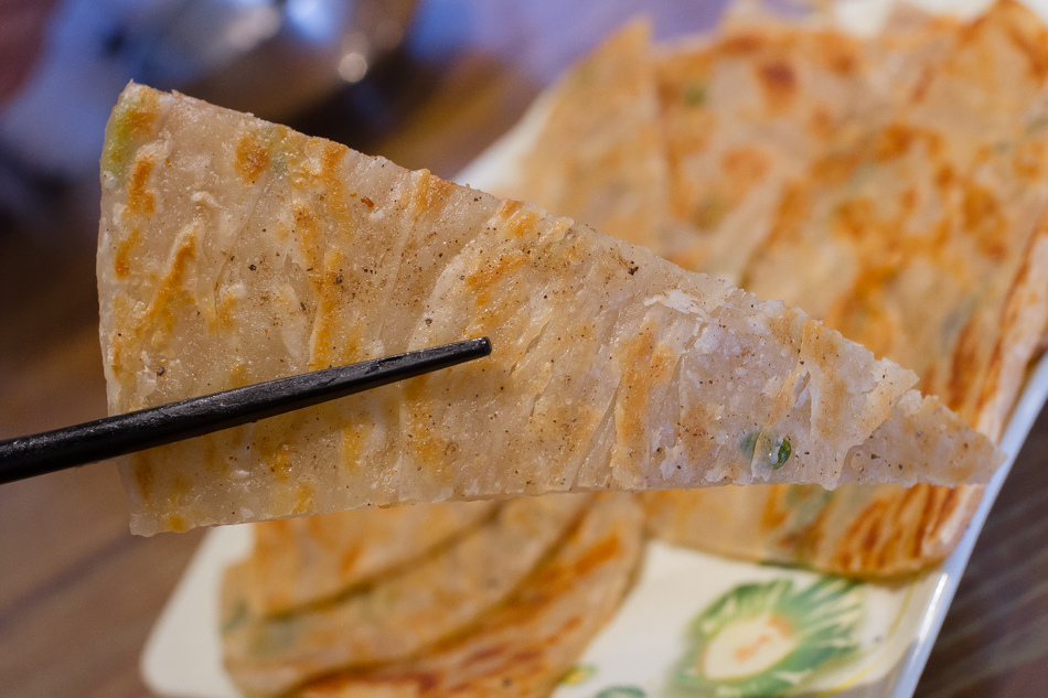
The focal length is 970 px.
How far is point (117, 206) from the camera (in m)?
0.116
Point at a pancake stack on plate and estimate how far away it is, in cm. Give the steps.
Position in the image: (434, 600)
Edge pixels: (225, 640), (639, 557)
Size in pixels = sqrt((639 - 225)^2 + (640 - 557)^2) = 422 px
Real size ≈ 7.3 cm
Depth = focal length * real size / size in pixels = 970 * 7.3 / 422 = 16.8 cm
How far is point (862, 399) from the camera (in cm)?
11.8
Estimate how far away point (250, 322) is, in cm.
11.8
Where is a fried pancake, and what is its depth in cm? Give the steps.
Position in the image: (429, 276)
Edge pixels: (98, 269), (998, 461)
Size in pixels = sqrt((998 - 98)^2 + (461 - 269)^2) = 920 px
Real size ≈ 11.3 cm
Depth = focal length * real size / size in pixels = 970 * 11.3 / 920 = 11.9 cm
